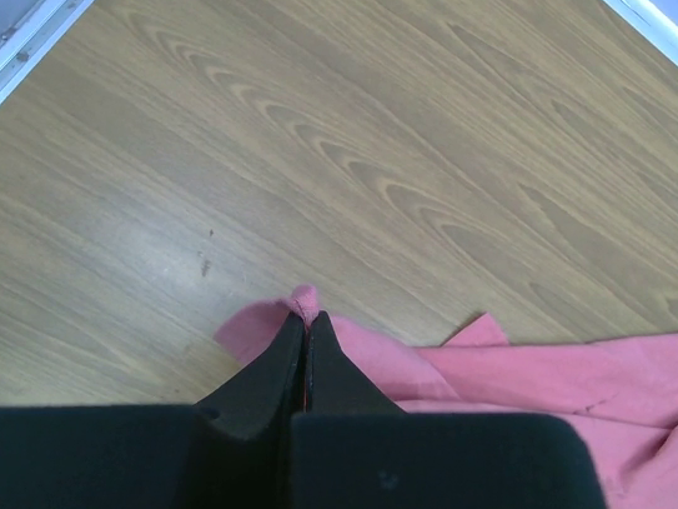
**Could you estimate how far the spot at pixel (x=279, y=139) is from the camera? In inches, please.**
14.8

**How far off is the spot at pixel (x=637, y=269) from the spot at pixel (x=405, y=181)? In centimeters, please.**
24.9

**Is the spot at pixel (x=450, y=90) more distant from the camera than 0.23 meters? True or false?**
true

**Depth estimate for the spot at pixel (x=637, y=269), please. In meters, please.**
0.465

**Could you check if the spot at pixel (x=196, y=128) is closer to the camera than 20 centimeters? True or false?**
false

